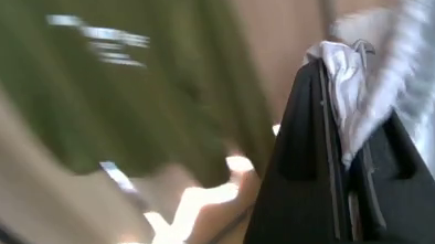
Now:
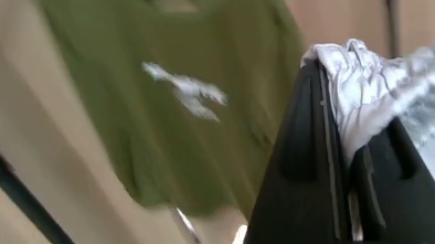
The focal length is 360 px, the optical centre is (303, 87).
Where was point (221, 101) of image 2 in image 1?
[142, 43]
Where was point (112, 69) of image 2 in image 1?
[7, 18]
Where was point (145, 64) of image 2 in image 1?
[47, 10]
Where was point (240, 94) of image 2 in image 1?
[161, 37]
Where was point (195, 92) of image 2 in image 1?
[111, 37]
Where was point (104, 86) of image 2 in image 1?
[1, 40]
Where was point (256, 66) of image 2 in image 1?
[174, 4]
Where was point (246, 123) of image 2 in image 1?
[173, 68]
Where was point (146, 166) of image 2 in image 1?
[69, 126]
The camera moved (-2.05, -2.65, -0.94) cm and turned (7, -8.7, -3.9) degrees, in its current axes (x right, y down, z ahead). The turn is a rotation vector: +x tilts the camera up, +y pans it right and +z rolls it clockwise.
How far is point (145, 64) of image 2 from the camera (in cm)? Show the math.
Match in image 1: (47, 10)
Lens distortion: small
With the camera's turn undone = (47, 10) rotated by (-7, 8.7, 3.9) degrees = (129, 46)
Parallax in y = 46 - 64 = -18 px
Pixels from centre = 46 - 87 = -41 px
Depth = (focal length * move down - pixels from centre * move ahead) / parallax = (360 * (-2.65) - (-41) * (-0.94)) / (-18) = (-954 - 38.54) / (-18) = -992.54 / (-18) = 55.1 cm
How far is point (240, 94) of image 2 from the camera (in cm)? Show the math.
Match in image 1: (161, 37)
Lens distortion: small
With the camera's turn undone = (161, 37) rotated by (-7, 8.7, 3.9) degrees = (224, 75)
Parallax in y = 75 - 94 = -19 px
Pixels from centre = 75 - 87 = -12 px
Depth = (focal length * move down - pixels from centre * move ahead) / parallax = (360 * (-2.65) - (-12) * (-0.94)) / (-19) = (-954 - 11.28) / (-19) = -965.28 / (-19) = 50.8 cm
